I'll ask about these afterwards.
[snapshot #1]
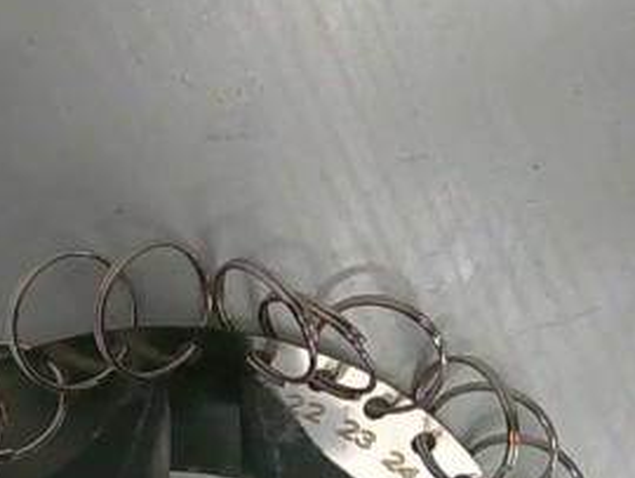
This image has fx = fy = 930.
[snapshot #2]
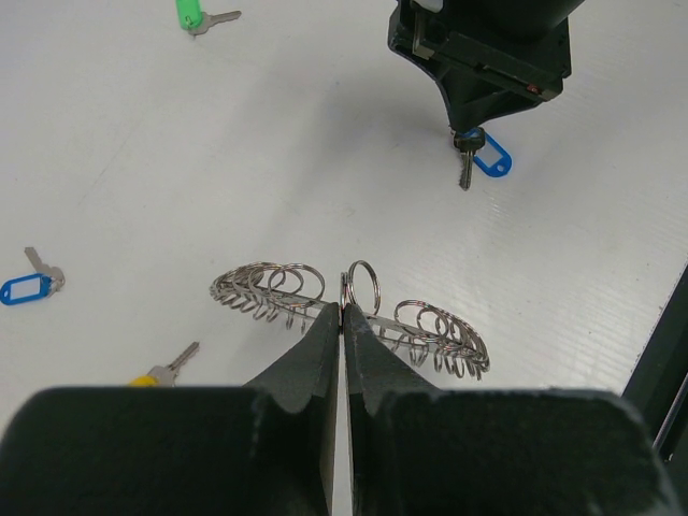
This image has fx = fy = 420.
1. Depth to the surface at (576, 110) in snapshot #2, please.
32.8 centimeters
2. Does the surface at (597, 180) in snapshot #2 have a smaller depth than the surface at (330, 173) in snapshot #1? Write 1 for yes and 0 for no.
0
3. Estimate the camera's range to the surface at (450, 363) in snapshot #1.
16.1 centimeters
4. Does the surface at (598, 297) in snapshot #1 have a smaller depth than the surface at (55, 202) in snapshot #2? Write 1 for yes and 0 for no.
1
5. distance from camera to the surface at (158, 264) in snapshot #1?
14.8 centimeters
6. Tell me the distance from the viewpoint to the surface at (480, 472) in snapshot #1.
16.5 centimeters
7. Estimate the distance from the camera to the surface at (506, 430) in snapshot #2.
3.2 centimeters
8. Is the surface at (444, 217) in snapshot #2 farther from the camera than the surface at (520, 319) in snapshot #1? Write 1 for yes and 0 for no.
1
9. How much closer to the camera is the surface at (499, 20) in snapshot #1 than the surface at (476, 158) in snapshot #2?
18.2 centimeters
